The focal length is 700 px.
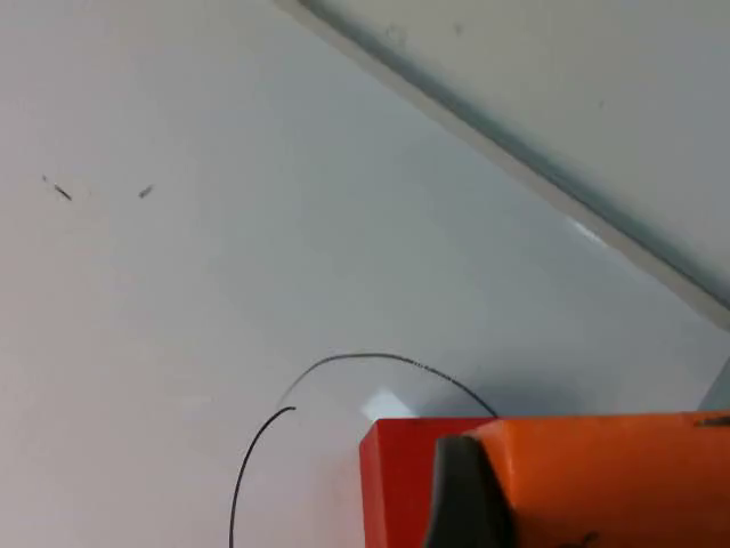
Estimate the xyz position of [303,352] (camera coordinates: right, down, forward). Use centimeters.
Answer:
(-2.9, 2.9, 31.0)

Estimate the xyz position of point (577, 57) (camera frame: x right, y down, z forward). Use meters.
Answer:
(0.129, -0.141, 0.435)

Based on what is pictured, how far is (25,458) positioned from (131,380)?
0.05m

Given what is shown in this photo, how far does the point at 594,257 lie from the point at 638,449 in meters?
0.26

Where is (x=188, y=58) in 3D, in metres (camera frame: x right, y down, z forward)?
(-0.097, -0.123, 0.380)

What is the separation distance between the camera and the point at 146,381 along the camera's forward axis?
29.4 centimetres

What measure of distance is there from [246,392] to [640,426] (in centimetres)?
21.1

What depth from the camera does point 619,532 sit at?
108mm

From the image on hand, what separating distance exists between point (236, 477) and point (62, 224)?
0.14 m

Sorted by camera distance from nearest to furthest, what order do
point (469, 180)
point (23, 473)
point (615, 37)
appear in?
point (23, 473) → point (469, 180) → point (615, 37)

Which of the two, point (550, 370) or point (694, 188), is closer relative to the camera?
point (550, 370)

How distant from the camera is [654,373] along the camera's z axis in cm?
33.1

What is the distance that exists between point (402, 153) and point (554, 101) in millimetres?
109

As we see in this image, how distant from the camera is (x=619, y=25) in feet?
1.49

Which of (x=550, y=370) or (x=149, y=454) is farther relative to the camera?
(x=550, y=370)

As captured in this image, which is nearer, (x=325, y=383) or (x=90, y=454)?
(x=90, y=454)

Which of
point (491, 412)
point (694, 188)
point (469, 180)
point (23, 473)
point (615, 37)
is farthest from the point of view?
point (615, 37)

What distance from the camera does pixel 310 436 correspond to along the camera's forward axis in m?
0.29

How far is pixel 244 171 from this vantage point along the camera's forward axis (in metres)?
0.35

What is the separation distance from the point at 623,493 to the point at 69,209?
0.952 feet

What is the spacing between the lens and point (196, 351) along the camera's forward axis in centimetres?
30.3

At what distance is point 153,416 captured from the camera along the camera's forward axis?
288 millimetres

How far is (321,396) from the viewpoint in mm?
301
